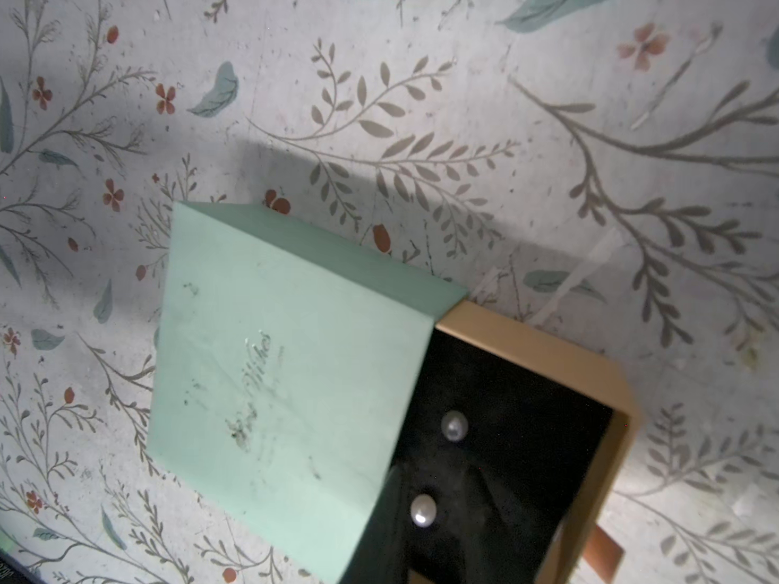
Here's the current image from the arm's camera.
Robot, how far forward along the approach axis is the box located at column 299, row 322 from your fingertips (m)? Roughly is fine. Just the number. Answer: 0.02
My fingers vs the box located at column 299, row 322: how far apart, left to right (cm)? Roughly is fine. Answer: left 4
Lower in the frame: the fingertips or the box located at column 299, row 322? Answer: the fingertips
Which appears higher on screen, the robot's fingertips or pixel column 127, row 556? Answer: the robot's fingertips
